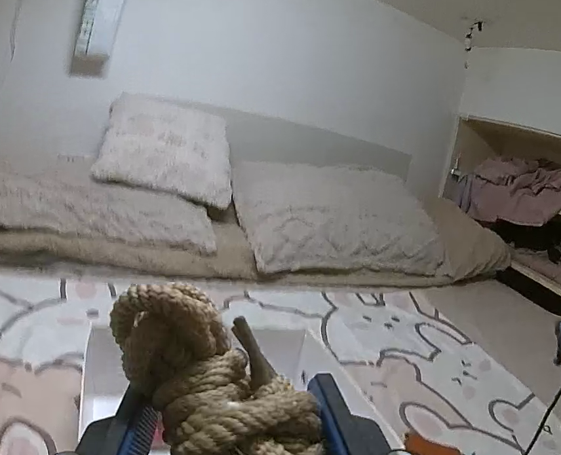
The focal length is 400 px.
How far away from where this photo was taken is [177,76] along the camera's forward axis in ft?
3.97

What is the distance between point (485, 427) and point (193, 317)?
692mm

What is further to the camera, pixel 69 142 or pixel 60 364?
pixel 69 142

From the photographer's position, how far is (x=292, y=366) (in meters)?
0.57

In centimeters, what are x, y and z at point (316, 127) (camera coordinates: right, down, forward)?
(13.7, -36.7, 144.4)

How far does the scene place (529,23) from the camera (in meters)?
1.12

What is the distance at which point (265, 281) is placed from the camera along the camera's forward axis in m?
1.01

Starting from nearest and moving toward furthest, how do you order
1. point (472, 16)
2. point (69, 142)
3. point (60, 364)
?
1. point (60, 364)
2. point (69, 142)
3. point (472, 16)

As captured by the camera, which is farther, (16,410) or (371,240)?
(371,240)

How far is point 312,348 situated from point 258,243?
51.7cm

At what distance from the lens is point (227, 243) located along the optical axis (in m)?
1.02

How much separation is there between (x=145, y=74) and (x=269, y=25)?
44.5 cm

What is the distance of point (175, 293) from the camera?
0.315 ft

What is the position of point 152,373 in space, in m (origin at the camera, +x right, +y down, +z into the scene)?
(-0.033, 0.037, 0.095)

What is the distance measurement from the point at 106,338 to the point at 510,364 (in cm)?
86.3

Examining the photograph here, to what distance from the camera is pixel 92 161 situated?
43.23 inches

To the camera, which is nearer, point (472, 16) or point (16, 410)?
point (16, 410)

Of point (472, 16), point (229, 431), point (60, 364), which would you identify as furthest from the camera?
point (472, 16)

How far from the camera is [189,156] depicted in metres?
1.07

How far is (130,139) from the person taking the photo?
3.316 ft

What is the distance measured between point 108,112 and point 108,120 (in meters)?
0.03

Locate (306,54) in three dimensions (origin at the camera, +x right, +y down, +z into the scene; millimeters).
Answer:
(105, -617, 1343)

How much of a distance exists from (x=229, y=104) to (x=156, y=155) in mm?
393
